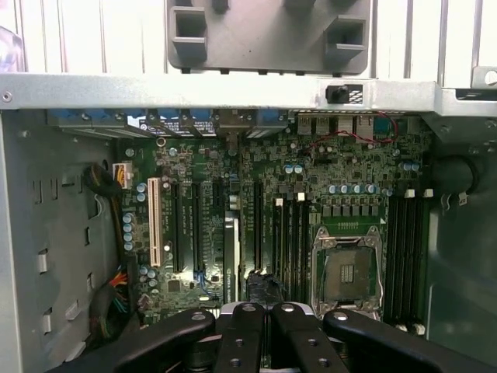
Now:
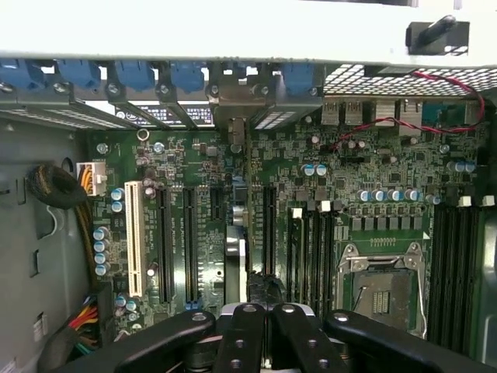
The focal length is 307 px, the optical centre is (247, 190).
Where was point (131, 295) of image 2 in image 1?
[152, 265]
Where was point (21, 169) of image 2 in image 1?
[79, 168]
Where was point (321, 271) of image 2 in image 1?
[299, 248]
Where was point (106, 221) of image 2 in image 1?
[132, 208]
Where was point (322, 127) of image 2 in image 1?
[299, 136]
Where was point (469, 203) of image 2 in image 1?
[413, 195]
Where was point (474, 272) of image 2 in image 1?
[420, 249]
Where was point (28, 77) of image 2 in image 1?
[103, 112]
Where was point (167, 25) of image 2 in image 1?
[191, 89]
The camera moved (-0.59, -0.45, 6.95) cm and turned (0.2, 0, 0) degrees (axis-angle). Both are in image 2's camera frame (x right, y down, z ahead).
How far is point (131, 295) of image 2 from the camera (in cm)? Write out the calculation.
Match in image 1: (152, 265)
Lens distortion: small
Without the rotation = (152, 265) rotated by (-0.2, 0, 0) degrees = (152, 266)
Disparity in y = 266 - 295 = -29 px
Pixels from centre = 266 - 190 = 76 px
Depth = (focal length · move down - pixels from centre · move ahead) / disparity = (307 · (-0.45) - 76 · 6.95) / (-29) = (-138.15 - 528.2) / (-29) = -666.35 / (-29) = 23.0 cm
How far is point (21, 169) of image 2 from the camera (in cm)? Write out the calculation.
Match in image 1: (79, 168)
Lens distortion: small
Without the rotation = (79, 168) rotated by (-0.2, 0, 0) degrees = (79, 169)
Disparity in x = 79 - 21 = 58 px
Pixels from centre = 79 - 247 = -168 px
Depth = (focal length · move right - pixels from centre · move ahead) / disparity = (307 · (-0.59) - (-168) · 6.95) / 58 = (-181.13 - (-1167.6)) / 58 = 986.47 / 58 = 17.0 cm
